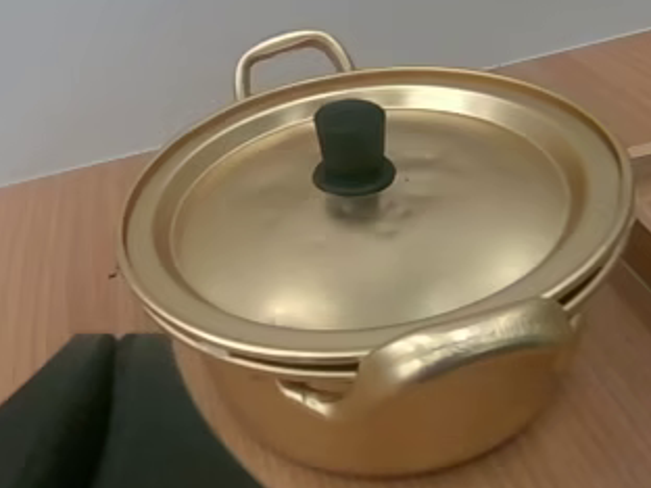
distance camera to pixel (163, 167) (m): 0.313
distance camera to pixel (353, 161) (m): 0.269
distance camera to pixel (612, 326) (m): 0.320
distance camera to pixel (345, 40) (m): 0.472
